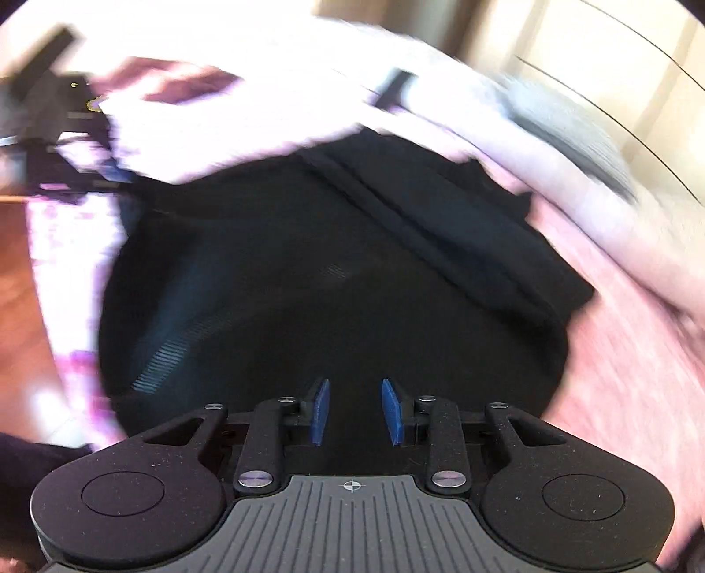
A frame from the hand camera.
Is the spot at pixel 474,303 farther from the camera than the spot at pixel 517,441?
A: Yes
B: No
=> A: Yes
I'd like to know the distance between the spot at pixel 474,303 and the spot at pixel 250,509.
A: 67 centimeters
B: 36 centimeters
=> B: 36 centimeters
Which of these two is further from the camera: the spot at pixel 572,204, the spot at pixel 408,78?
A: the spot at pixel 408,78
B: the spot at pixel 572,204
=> A: the spot at pixel 408,78
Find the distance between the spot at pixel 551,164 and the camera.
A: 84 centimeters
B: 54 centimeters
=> B: 54 centimeters
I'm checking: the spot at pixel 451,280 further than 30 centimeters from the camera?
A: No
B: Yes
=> B: Yes
